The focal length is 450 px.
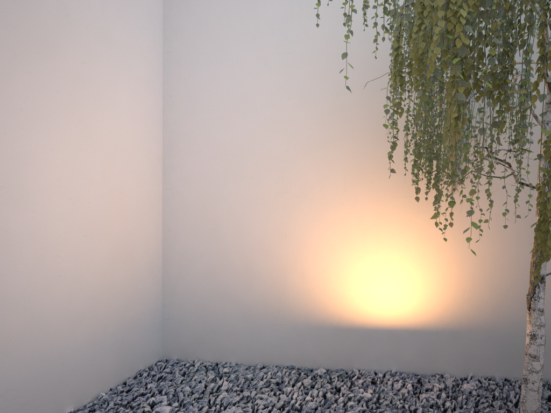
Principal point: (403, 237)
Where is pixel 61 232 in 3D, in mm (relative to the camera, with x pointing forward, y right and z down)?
(2197, -1660, -24)

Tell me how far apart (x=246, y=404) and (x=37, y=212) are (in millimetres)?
1379

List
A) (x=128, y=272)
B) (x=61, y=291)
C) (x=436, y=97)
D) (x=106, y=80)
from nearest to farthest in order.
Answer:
(x=436, y=97)
(x=61, y=291)
(x=106, y=80)
(x=128, y=272)

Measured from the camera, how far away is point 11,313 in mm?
1956

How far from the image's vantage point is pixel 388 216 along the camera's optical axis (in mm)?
2899

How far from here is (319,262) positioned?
2956mm

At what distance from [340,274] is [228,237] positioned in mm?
785

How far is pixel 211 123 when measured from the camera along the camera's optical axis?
9.61ft

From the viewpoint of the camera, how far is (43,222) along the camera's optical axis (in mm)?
2094

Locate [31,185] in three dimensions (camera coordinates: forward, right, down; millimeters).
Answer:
(2022, -1664, -229)

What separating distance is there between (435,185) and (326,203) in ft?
2.66

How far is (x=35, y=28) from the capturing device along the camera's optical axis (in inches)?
78.7

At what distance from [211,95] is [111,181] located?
0.81 metres

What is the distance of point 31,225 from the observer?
6.67ft

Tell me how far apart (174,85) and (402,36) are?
1.89 m

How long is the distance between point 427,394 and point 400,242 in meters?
0.94

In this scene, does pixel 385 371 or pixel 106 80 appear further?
pixel 385 371

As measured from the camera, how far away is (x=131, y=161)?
267 centimetres

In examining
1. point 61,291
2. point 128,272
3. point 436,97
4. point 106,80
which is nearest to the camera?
point 436,97

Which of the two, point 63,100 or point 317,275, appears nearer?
point 63,100

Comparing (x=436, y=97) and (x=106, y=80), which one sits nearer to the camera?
(x=436, y=97)

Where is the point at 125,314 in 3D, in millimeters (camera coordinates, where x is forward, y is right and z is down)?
(2692, -1644, 460)

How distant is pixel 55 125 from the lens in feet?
7.00
